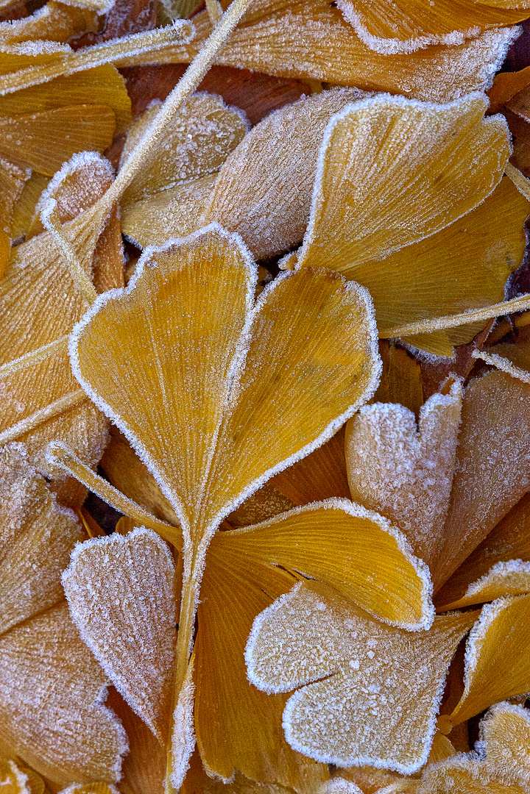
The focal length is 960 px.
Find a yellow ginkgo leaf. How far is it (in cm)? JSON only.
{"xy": [352, 677], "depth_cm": 19.9}
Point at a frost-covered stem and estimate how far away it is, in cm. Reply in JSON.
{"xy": [110, 492], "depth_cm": 20.6}
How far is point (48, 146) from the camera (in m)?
0.216
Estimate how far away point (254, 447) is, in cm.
20.3
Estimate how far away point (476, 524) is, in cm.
20.6
